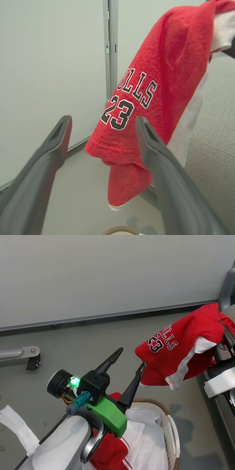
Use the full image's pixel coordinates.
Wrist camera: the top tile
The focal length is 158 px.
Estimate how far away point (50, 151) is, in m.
0.075
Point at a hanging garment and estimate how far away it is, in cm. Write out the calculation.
Location: (160, 65)
Edges: (123, 77), (197, 116)
Apparent span = √((197 − 123)² + (116 − 77)²) = 84 px
Real span ≈ 7.7 cm
Distance = focal length × real span / apparent span = 158 × 7.7 / 84 = 14.5 cm
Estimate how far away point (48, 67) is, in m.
0.560
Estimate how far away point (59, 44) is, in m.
0.561
